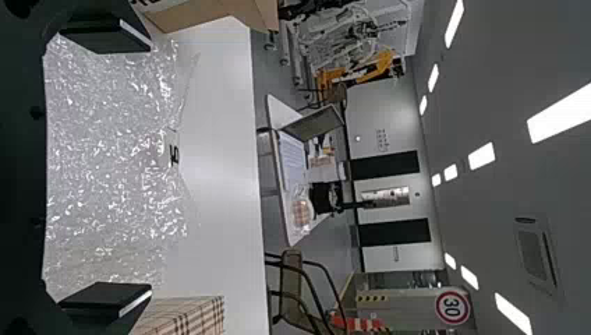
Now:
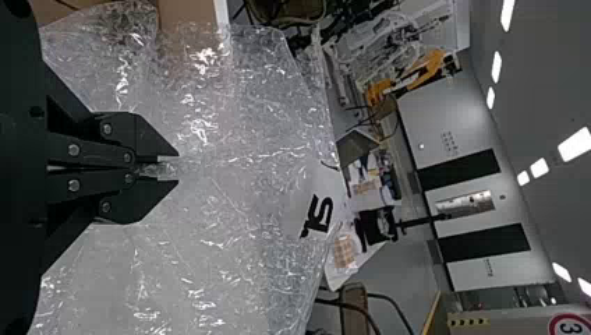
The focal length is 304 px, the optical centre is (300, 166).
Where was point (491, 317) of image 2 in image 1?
[391, 295]
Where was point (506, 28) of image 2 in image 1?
[448, 45]
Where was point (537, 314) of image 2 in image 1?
[426, 294]
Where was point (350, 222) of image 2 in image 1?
[307, 190]
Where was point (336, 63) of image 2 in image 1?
[296, 42]
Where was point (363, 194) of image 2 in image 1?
[319, 168]
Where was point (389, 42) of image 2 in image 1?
[350, 33]
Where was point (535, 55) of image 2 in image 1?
[466, 74]
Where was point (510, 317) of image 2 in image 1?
[406, 295]
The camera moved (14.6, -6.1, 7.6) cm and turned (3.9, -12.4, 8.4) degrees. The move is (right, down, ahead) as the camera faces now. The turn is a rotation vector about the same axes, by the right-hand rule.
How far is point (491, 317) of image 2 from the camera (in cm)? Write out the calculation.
In image 1: (391, 295)
Lens distortion: small
Without the rotation = (391, 295) rotated by (-3.9, 12.4, -8.4) degrees = (496, 313)
Shift in x = 496 − 491 = 5 px, too small to triangulate
Estimated depth ≈ 647.7 cm
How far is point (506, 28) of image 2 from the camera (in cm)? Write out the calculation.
In image 1: (448, 45)
Lens distortion: small
Without the rotation = (448, 45) rotated by (-3.9, 12.4, -8.4) degrees = (513, 27)
Shift in x = 513 − 506 = 7 px, too small to triangulate
Estimated depth ≈ 515.1 cm
